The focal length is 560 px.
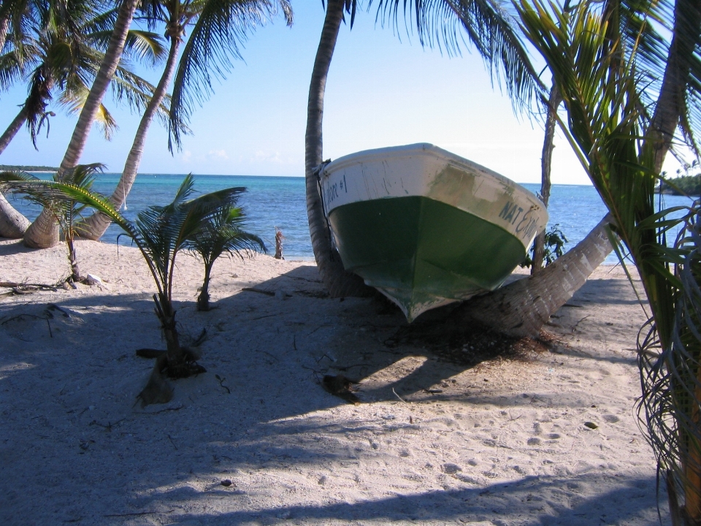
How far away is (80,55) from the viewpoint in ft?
41.4

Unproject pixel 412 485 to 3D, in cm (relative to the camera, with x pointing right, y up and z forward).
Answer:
(35, -127, 320)

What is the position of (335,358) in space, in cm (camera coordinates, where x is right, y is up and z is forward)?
(-14, -92, 541)

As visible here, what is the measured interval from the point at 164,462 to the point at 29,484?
71cm

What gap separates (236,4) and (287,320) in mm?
4959

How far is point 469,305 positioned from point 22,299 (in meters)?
5.12

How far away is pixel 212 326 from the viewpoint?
6.15 meters

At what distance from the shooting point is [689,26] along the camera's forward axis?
2791mm

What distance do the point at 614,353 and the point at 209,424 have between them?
4139mm

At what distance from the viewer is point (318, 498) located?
9.83 feet

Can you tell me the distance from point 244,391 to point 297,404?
50 centimetres

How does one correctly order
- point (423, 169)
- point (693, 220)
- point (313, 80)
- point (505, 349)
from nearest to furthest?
point (693, 220) → point (423, 169) → point (505, 349) → point (313, 80)

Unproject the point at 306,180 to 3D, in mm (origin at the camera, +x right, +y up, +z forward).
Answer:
(-591, 1109, 7488)

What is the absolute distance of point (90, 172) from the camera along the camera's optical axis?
661 centimetres

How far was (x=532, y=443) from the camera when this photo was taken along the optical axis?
12.7 feet

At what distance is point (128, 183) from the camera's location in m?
10.1

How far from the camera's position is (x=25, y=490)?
119 inches

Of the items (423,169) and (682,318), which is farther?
(423,169)

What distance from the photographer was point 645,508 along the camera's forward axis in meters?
2.99

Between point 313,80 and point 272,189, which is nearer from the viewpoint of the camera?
point 313,80

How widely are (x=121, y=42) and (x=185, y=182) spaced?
566 centimetres

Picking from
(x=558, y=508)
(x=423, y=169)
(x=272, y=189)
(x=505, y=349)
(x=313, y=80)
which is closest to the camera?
(x=558, y=508)

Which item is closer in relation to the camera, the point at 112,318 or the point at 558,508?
the point at 558,508
